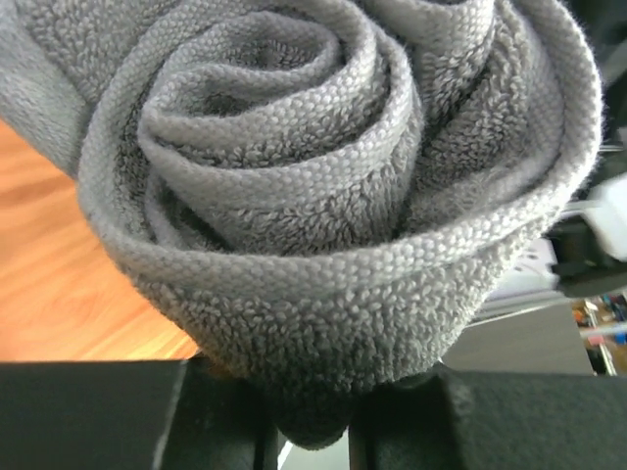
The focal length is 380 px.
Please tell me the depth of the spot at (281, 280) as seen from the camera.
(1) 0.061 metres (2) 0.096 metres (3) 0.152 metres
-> 1
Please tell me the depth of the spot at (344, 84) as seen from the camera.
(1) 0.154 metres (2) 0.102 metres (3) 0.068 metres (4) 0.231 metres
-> 3
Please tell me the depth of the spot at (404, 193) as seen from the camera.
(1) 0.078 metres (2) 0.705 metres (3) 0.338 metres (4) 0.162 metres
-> 1
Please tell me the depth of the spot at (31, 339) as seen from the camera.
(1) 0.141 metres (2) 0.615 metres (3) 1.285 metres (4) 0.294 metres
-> 4
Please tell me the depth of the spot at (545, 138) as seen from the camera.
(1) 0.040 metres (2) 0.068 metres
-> 2
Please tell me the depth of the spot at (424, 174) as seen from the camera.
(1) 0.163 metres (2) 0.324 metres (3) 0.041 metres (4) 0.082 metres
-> 4
